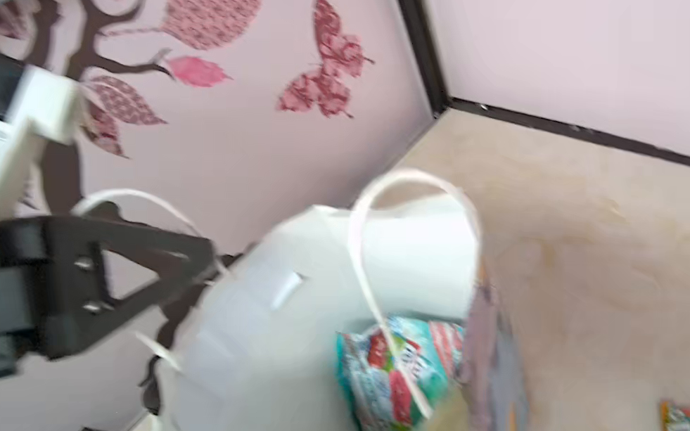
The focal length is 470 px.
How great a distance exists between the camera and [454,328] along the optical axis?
379 mm

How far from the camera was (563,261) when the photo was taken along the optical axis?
0.53 metres

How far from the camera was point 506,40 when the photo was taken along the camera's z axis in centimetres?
69.8

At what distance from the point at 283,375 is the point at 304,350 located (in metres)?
0.02

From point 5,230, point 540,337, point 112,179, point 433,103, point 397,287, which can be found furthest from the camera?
point 433,103

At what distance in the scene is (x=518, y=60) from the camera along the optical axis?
2.309 feet

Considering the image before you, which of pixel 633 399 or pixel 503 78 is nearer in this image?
pixel 633 399

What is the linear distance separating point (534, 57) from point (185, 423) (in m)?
0.63

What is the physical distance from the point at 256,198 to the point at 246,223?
3.8 cm

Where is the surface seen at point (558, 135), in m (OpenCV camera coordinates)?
(0.322, -0.113, 0.673)

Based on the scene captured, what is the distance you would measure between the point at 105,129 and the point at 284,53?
247 millimetres

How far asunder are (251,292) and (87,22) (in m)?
0.37

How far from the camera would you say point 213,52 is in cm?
63.5

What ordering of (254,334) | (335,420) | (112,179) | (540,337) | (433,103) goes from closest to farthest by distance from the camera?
1. (254,334)
2. (335,420)
3. (540,337)
4. (112,179)
5. (433,103)

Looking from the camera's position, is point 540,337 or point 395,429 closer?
point 395,429

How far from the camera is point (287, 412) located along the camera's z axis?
14.93 inches

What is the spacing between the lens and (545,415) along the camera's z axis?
0.43m

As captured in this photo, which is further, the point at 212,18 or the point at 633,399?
the point at 212,18

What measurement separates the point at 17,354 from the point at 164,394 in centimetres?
8.0

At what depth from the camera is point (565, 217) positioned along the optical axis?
57.1 cm

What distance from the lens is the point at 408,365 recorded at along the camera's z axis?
1.290 ft

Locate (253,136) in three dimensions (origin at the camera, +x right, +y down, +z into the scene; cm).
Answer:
(-12.5, -10.6, 70.4)

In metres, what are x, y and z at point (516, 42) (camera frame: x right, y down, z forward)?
(0.261, -0.245, 0.686)
